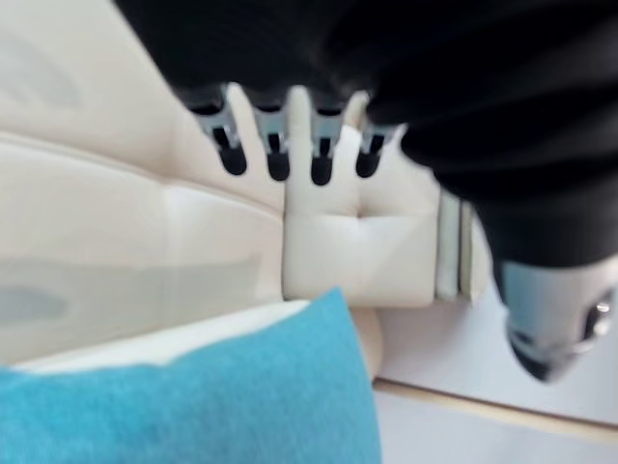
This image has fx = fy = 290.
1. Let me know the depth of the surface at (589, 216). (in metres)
0.073 metres.
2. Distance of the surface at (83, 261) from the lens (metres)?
0.257 metres.
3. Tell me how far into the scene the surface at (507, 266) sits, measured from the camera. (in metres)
0.080 metres.
